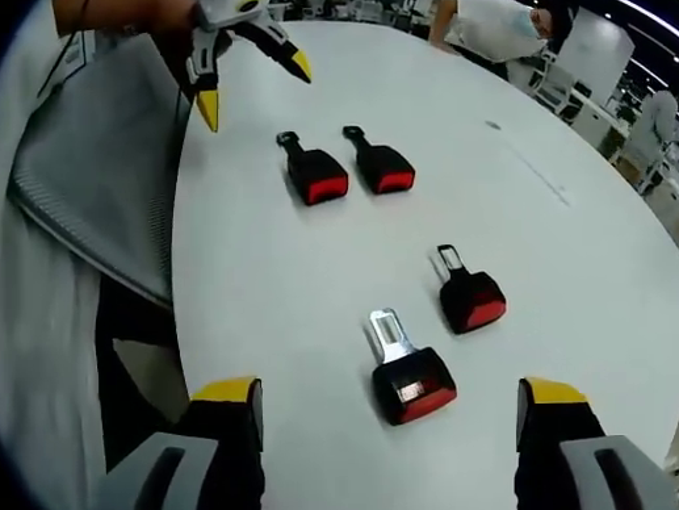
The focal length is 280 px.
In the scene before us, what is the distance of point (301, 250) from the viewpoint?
0.881ft

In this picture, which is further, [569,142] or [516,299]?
[569,142]

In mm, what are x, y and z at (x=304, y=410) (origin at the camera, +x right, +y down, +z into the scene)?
(-29, 112, 179)

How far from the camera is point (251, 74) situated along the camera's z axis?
0.594 metres

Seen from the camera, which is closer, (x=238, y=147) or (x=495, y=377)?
(x=495, y=377)

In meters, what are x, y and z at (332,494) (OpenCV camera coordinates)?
(-0.012, 0.165, 0.141)

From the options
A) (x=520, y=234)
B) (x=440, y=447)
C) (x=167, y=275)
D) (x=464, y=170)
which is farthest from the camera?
(x=464, y=170)

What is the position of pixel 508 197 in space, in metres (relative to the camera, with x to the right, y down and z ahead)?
(0.268, -0.096, 0.382)

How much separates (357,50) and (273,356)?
3.425 feet

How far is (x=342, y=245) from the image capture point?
27.8 centimetres

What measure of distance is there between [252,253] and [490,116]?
722 millimetres

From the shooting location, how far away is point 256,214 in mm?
291

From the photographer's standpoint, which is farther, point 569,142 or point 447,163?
point 569,142

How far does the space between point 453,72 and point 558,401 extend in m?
1.125

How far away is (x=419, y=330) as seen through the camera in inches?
8.98

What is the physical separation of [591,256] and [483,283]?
1.048ft

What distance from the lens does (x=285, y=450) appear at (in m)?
0.159

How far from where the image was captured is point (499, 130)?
0.579 meters

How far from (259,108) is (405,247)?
38.5 cm

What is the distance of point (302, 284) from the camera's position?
0.245 m

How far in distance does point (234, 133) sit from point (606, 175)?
115.3 cm

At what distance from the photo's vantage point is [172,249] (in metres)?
0.251

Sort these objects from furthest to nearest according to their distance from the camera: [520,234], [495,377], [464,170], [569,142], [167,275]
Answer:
[569,142] → [464,170] → [520,234] → [167,275] → [495,377]
